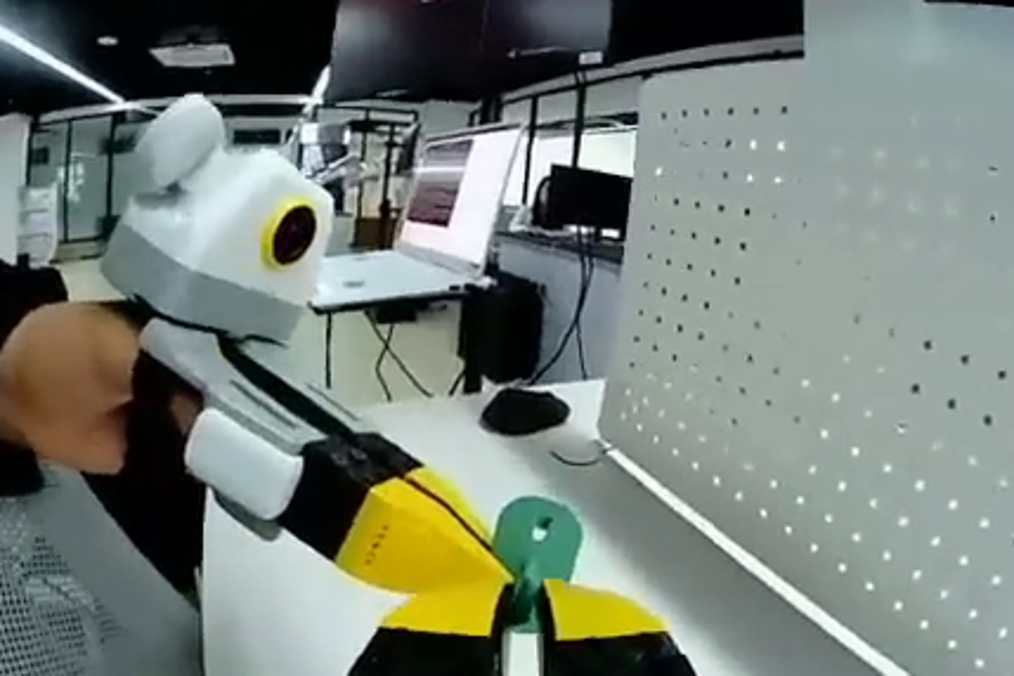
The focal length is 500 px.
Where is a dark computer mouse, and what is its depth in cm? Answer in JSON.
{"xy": [521, 410], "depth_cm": 55.2}
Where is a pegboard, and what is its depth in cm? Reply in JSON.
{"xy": [930, 346], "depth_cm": 20.8}
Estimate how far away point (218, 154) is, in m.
0.142
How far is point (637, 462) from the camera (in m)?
0.455
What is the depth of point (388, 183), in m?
4.250
